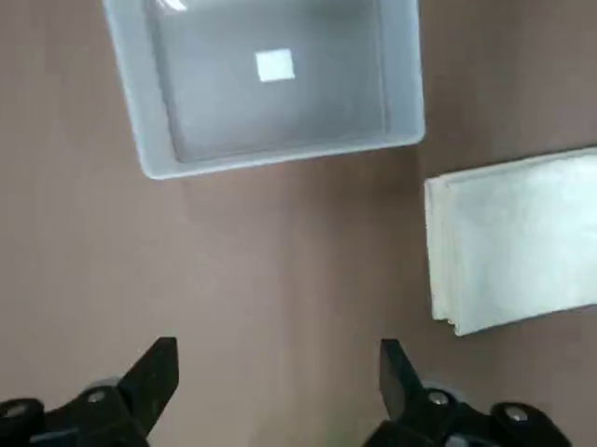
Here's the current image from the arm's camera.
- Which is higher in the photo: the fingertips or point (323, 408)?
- The fingertips.
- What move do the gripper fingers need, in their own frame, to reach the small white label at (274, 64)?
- Left 3 cm, up 22 cm, forward 35 cm.
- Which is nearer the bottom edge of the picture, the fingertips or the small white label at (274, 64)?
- The fingertips.
